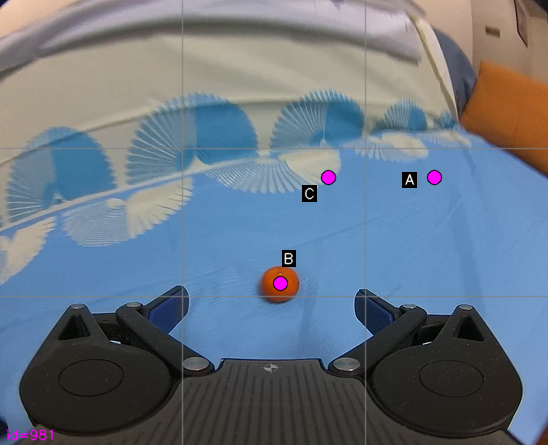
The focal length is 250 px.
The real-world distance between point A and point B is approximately 41 cm.
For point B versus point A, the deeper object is point A.
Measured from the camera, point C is 44 cm away.
